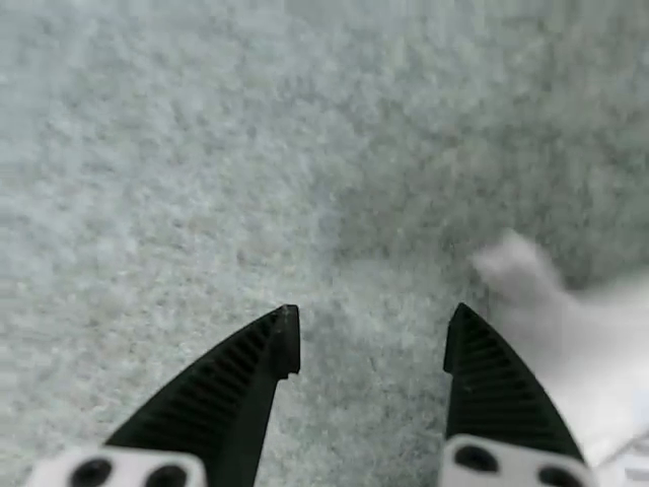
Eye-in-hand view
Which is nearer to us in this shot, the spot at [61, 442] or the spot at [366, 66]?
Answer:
The spot at [366, 66]
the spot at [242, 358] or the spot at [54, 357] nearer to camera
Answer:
The spot at [242, 358]
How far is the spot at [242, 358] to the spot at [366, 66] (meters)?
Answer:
0.078 metres
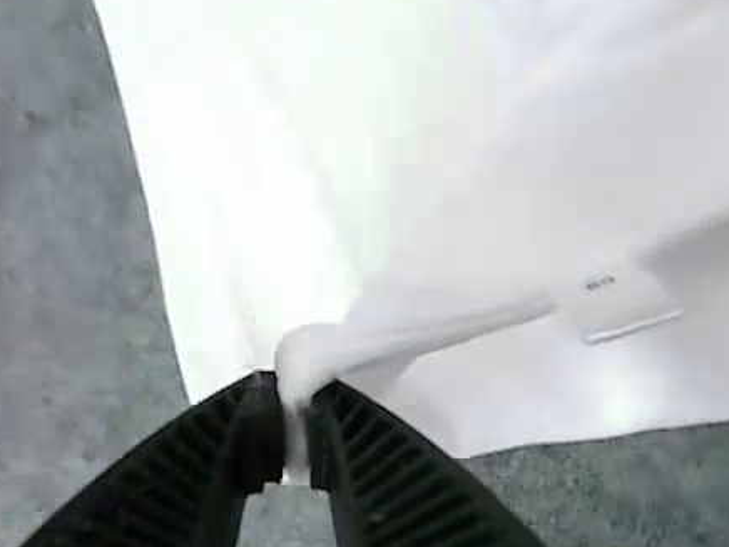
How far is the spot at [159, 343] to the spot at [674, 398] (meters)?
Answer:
0.117 metres
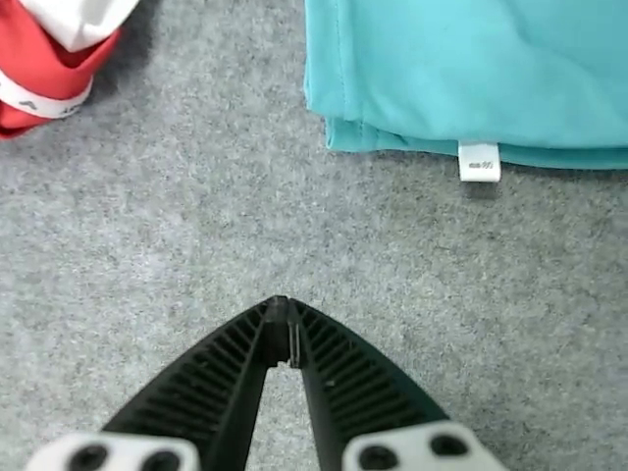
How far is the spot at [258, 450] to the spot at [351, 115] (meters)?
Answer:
0.158 metres
